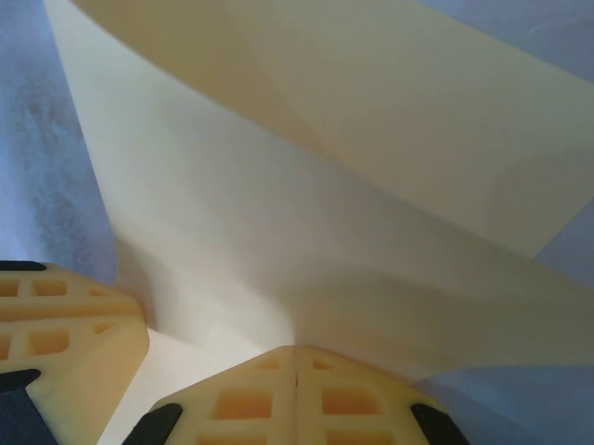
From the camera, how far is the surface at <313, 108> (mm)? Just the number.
70

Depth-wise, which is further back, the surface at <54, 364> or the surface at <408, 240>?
surface at <54, 364>

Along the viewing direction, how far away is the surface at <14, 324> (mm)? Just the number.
103

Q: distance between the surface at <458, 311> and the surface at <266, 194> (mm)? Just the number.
46

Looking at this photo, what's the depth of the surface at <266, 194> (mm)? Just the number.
83

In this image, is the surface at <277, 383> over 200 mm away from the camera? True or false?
false

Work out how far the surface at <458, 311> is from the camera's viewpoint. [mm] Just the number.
67

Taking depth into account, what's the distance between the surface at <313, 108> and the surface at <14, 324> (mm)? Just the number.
104

